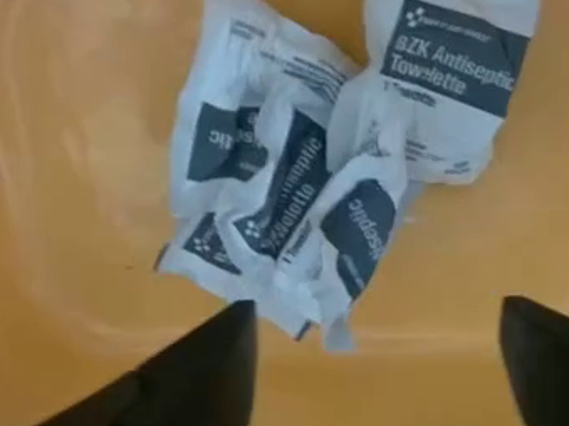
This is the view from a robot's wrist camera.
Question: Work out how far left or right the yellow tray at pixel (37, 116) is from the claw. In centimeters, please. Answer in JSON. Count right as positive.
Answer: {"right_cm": -8.3}

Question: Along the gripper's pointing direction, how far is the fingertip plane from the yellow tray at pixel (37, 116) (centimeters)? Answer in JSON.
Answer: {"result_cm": 4.1}

